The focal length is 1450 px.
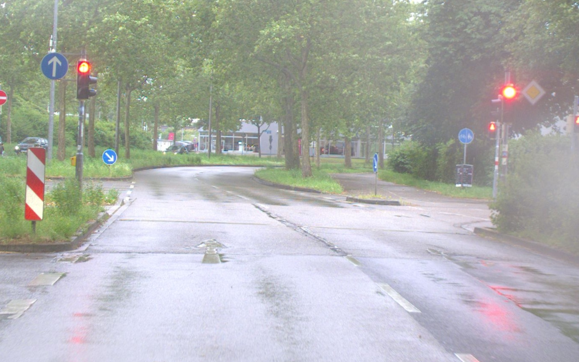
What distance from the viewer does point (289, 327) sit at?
12321 millimetres

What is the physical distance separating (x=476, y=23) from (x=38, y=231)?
50.5 m

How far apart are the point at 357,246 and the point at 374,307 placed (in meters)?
8.45

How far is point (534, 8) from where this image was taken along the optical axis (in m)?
65.5

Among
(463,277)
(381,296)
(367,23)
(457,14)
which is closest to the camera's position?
(381,296)

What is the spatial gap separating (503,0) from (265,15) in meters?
12.1

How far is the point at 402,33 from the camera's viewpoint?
210 feet

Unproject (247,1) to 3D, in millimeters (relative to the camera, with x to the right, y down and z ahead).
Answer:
(-1795, -7635, 62253)

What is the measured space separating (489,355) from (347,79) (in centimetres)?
6152

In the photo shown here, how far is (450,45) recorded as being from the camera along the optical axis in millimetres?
66282

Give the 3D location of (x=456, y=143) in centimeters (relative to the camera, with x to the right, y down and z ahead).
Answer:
(905, -203, 7871)

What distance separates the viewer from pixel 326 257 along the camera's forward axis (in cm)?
1968

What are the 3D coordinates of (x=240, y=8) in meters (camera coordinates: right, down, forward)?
(-2.12, -7.36, 62.50)

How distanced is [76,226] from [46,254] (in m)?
1.19

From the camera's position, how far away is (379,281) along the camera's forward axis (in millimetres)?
16423

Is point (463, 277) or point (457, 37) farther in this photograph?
point (457, 37)

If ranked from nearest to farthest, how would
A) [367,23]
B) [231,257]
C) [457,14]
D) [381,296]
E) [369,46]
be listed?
[381,296], [231,257], [367,23], [457,14], [369,46]

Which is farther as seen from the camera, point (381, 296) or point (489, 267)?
point (489, 267)

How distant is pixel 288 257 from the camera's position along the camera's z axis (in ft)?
64.3

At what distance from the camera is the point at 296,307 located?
1373cm

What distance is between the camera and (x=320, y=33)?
2500 inches

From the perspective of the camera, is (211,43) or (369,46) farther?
(369,46)

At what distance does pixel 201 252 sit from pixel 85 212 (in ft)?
16.7
